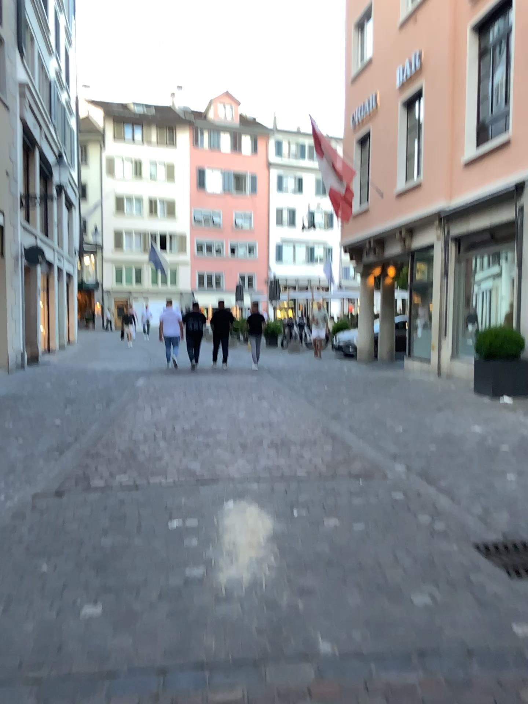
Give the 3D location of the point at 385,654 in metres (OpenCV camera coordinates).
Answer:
(0.45, 1.13, 2.13)

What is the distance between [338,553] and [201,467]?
1460mm

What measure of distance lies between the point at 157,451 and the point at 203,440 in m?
0.44

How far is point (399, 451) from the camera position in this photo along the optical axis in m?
4.69

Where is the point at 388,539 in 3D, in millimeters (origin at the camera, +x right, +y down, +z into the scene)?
(700, 1092, 3271)

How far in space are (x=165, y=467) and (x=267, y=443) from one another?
949 mm

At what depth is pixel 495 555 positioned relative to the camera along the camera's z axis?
296 cm

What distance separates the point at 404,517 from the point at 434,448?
1.38m

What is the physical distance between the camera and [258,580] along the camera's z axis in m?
2.75

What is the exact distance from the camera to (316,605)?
2.52m

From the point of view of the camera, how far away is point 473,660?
2033 millimetres

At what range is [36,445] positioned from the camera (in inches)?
191

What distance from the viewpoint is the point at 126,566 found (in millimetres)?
2871

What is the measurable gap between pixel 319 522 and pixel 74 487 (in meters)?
1.70

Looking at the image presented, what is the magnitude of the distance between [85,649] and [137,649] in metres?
0.21

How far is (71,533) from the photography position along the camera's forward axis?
10.5 ft

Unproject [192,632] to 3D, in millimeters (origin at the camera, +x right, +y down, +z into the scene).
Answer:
(-272, 1112, 2250)

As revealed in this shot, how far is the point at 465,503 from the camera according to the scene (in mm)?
3643
